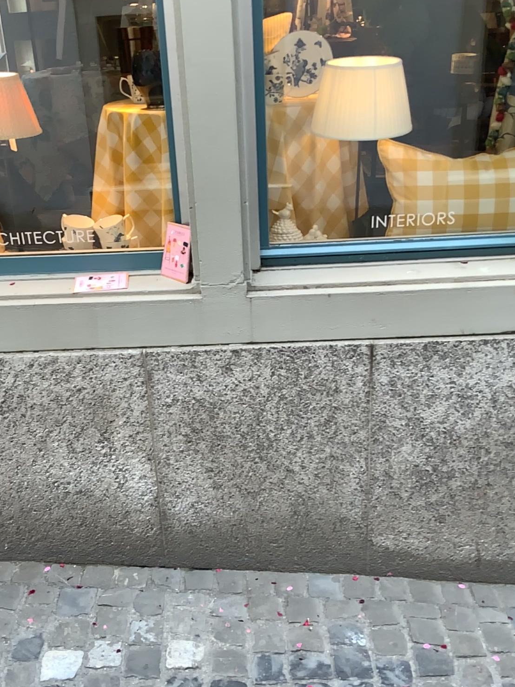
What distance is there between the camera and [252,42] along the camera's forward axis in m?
1.85

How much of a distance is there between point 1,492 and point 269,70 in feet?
5.19

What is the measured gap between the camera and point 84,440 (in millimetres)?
2099

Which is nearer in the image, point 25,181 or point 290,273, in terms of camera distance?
point 290,273

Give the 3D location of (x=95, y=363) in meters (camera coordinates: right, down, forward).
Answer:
(-0.44, 0.05, 2.02)

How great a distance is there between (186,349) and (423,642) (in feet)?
3.40

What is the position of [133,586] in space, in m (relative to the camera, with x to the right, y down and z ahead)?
(-0.37, 0.72, 2.17)

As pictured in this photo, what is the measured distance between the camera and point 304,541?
7.33ft

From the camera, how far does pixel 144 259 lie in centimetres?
208

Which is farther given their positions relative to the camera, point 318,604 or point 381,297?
point 318,604

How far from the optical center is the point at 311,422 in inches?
82.1

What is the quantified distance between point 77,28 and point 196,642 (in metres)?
2.59

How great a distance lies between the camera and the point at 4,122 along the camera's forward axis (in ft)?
6.63

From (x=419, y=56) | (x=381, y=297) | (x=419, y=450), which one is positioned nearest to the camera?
(x=381, y=297)

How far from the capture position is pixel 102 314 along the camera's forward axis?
1.98 metres

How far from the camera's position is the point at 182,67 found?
5.64ft

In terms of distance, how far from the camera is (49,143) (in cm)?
344

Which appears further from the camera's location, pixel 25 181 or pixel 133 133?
pixel 25 181

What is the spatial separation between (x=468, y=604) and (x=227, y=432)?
0.88 metres

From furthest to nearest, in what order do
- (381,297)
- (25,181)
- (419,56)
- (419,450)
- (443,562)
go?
(25,181) > (419,56) > (443,562) > (419,450) > (381,297)

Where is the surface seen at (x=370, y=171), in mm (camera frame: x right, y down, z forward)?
(376, -572, 2486)

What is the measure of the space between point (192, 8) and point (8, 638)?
166 cm

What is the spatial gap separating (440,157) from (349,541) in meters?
1.16
